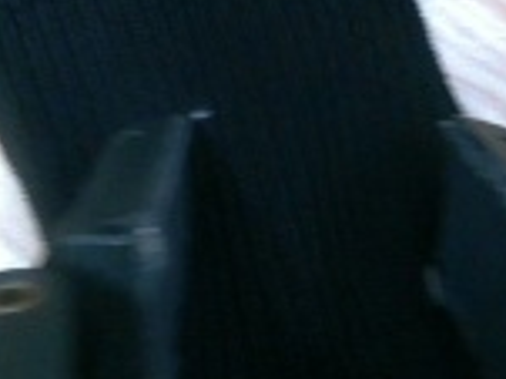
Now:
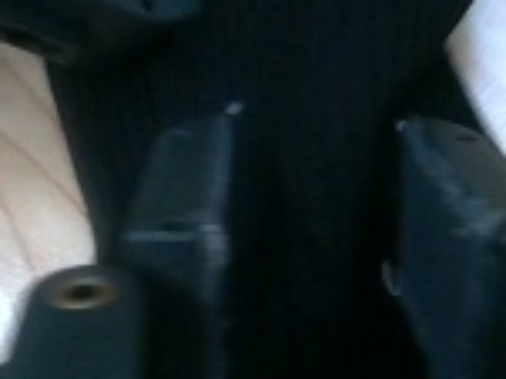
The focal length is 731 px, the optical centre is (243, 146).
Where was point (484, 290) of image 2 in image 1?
on the gripper
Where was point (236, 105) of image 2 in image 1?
moved
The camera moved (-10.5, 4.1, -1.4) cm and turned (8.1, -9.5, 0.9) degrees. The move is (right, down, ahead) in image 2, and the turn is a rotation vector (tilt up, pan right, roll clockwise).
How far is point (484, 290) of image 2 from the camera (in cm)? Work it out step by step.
Match in image 1: it moves with the camera, so can't triangulate
Depth ≈ 7.4 cm
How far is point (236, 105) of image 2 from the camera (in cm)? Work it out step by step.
Match in image 1: it moved, so can't triangulate
Depth ≈ 12.0 cm
